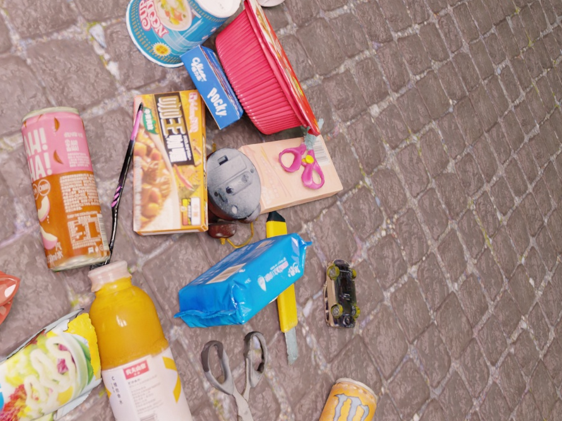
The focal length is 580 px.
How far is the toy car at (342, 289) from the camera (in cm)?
76.5
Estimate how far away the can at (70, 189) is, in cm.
54.3
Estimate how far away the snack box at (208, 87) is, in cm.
65.1
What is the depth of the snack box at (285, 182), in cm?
75.6
